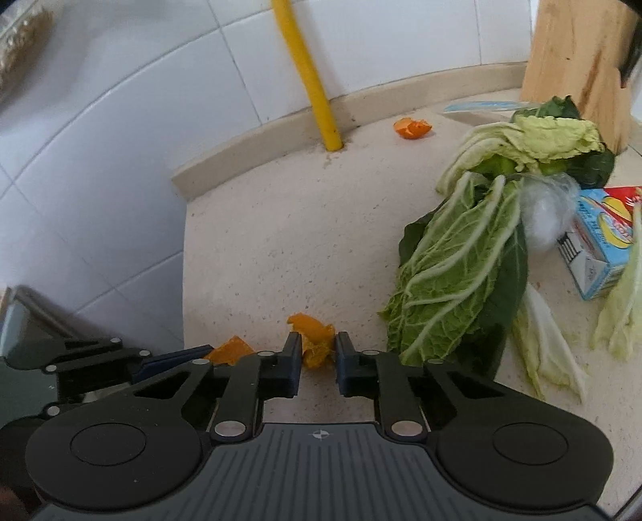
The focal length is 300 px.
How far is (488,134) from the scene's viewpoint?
18.8 centimetres

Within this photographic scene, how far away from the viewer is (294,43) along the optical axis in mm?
237

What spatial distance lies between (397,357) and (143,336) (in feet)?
1.840

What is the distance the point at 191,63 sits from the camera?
0.764 ft

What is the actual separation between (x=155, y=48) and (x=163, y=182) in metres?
0.165

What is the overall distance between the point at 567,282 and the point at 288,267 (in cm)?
20.8

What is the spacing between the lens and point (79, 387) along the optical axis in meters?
0.117

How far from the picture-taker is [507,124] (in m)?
0.171

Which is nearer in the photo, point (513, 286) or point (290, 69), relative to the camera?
point (513, 286)

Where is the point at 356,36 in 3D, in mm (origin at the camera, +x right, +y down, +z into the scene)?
(41, -267, 262)

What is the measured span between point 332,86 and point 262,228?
194 mm

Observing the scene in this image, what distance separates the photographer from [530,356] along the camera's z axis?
13.3cm

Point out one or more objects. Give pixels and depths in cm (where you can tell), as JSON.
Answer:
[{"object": "yellow pipe", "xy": [313, 80], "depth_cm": 26.5}, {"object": "blue wrapper strip", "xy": [481, 106], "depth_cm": 27.0}, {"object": "countertop", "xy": [280, 224], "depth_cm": 26.0}, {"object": "small juice carton", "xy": [602, 249]}, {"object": "crumpled clear plastic wad", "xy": [541, 216]}, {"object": "wooden knife block", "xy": [578, 67]}]

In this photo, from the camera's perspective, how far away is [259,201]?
28.9cm

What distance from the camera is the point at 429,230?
177 millimetres

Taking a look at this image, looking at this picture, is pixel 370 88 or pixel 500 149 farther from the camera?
pixel 370 88

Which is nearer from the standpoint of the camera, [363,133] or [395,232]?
[395,232]

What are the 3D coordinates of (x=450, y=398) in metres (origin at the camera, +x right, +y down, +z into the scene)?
(0.032, 0.031, 0.064)
